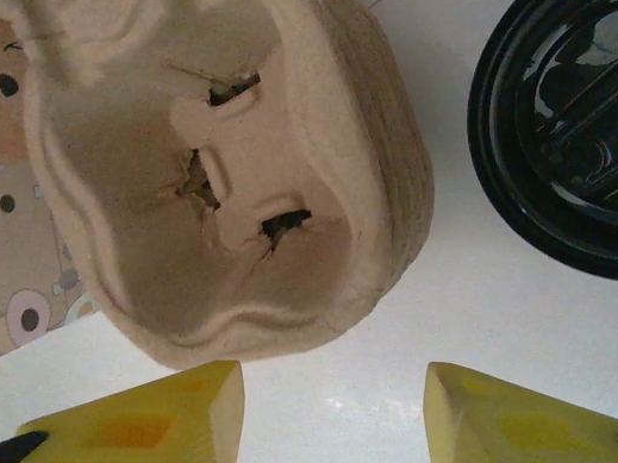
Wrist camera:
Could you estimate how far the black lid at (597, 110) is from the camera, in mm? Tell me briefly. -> The black lid at (597, 110) sits 131 millimeters from the camera.
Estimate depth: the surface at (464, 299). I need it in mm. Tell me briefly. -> The surface at (464, 299) lies at roughly 188 millimeters from the camera.
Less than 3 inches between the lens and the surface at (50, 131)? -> no
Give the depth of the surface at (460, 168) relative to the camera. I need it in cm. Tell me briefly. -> Relative to the camera, the surface at (460, 168) sits at a depth of 17.6 centimeters.
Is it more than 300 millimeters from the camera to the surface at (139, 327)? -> no
